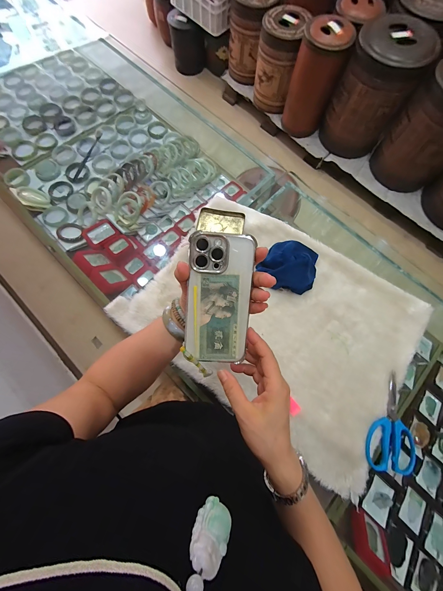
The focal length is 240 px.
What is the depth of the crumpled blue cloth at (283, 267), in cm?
54.3
